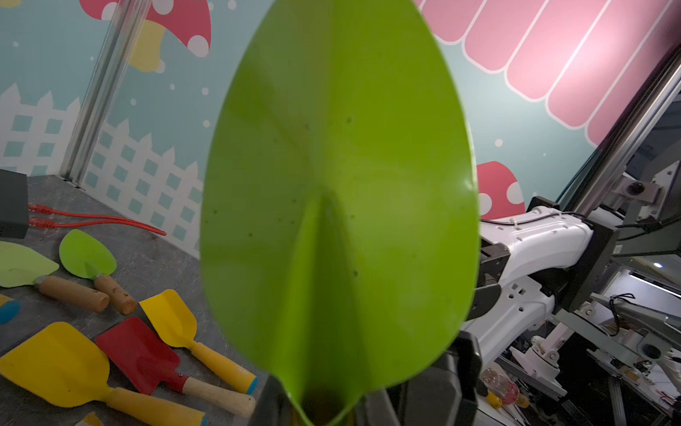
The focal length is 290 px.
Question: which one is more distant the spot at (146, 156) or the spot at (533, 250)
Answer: spot at (146, 156)

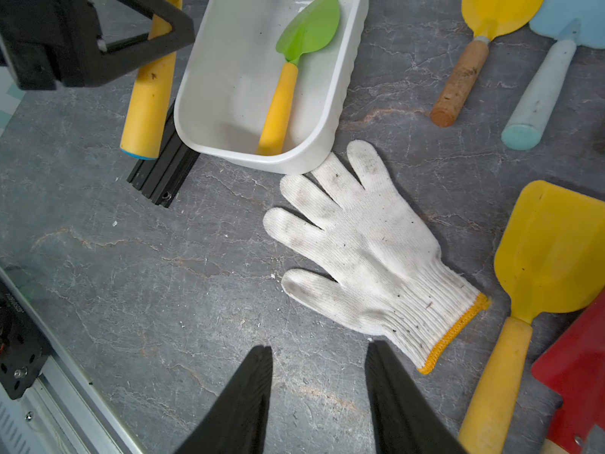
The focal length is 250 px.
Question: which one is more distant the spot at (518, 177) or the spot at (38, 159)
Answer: spot at (38, 159)

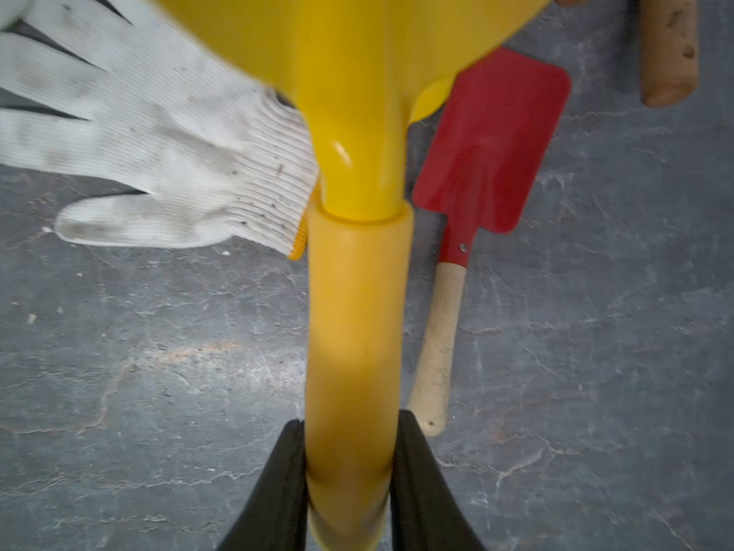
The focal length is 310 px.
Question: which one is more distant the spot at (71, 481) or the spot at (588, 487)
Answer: spot at (588, 487)

